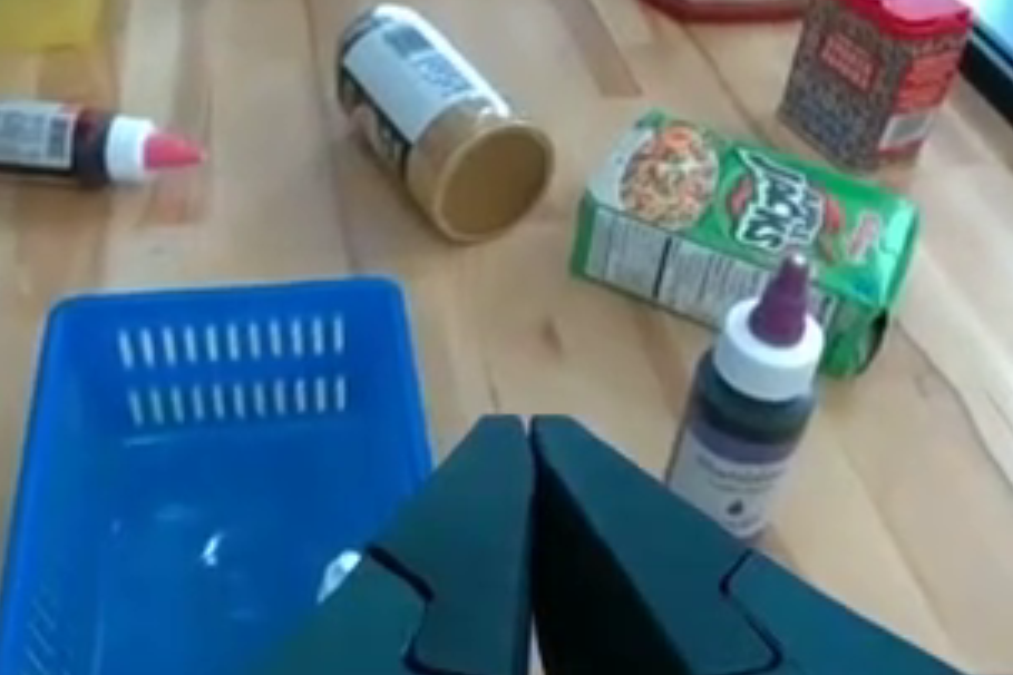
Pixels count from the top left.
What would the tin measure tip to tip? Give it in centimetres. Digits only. 11.9
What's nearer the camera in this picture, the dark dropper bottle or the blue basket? dark dropper bottle
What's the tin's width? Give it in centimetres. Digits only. 5.4
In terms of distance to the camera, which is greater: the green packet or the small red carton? small red carton
